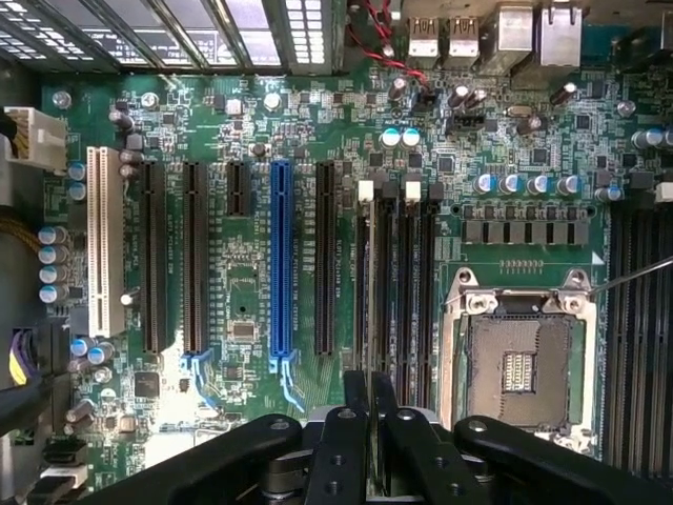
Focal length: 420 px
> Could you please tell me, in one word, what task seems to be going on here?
Assembly
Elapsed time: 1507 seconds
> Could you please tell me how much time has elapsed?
The elapsed time is 1507 seconds.
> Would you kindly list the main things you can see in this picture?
Circuit board, slots, CPU socket, capacitors, wires, black gripper
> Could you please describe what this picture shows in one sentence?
A black gripper reaches over a green computer motherboard with several expansion slots, memory slots and an exposed processor socket.
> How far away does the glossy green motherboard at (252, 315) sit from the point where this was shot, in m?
0.202 meters.
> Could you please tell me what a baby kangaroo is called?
A joey
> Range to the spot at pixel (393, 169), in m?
0.199 meters.
